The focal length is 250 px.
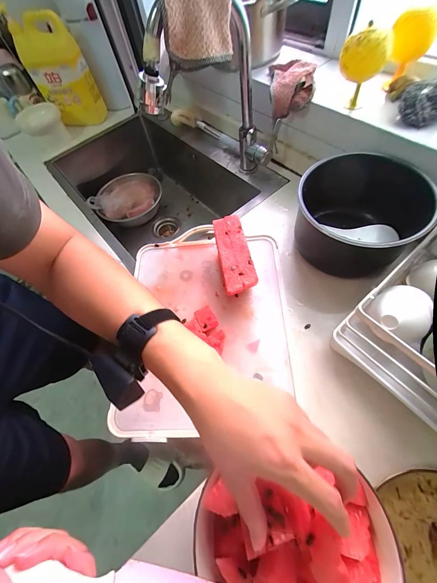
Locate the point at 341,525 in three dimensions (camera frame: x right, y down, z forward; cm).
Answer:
(9.5, 18.0, 19.1)

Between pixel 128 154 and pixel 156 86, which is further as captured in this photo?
pixel 128 154

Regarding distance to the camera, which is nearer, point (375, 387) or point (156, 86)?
point (375, 387)

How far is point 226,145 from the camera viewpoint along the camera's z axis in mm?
737

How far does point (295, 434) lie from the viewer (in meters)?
0.206

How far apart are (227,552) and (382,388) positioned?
11.72 inches

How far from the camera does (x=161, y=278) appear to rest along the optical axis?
528 mm

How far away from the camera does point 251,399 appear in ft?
0.744

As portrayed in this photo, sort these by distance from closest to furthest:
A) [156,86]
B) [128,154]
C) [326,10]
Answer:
[156,86] < [326,10] < [128,154]

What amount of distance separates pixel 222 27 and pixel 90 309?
50.3cm

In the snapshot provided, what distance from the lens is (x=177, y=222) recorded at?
0.925 meters

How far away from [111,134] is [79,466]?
42.83 inches

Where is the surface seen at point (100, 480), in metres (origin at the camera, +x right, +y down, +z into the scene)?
(-0.474, 0.762, 0.999)

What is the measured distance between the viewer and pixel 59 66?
0.784 metres

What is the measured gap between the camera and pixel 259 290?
48.6 cm

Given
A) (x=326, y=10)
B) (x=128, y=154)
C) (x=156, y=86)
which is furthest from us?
(x=128, y=154)

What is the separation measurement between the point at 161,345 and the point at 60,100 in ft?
3.509

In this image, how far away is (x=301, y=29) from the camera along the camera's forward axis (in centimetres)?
63.4

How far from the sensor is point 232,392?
8.96 inches

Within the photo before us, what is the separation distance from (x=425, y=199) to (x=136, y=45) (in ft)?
2.131

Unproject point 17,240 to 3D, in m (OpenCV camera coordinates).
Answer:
(-0.194, -0.049, 0.240)

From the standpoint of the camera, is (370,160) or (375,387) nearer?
(375,387)

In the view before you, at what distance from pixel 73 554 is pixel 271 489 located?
184mm
